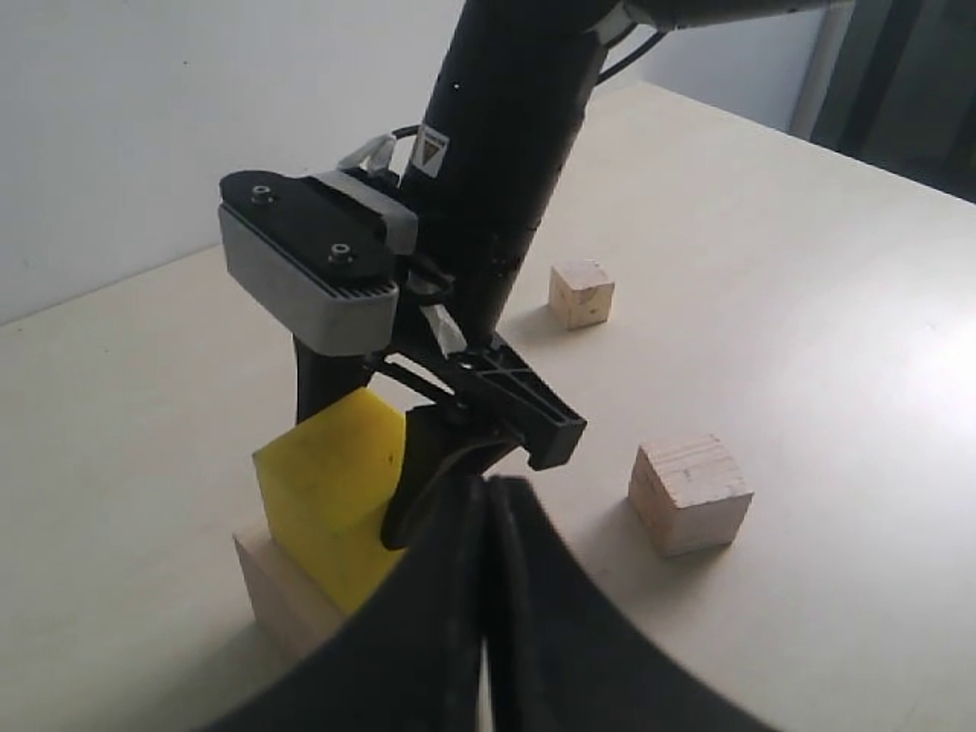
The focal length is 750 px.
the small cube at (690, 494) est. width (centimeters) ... 7.0
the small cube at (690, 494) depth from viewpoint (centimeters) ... 42.9
